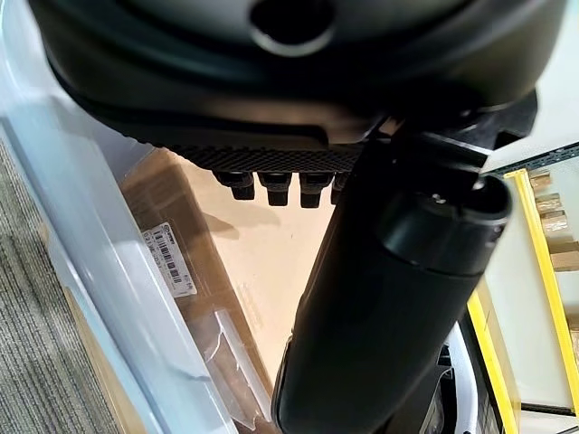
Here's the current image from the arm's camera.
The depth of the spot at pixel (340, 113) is 5.1 centimeters.
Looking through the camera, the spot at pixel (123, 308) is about 13.3 centimeters away.
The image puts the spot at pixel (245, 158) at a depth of 8.4 centimeters.
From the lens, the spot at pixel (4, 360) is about 38.9 centimeters away.
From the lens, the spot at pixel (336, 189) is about 13.9 centimeters away.
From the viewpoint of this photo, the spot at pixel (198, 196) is 23.4 centimeters away.
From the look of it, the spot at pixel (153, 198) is 26.0 centimeters from the camera.
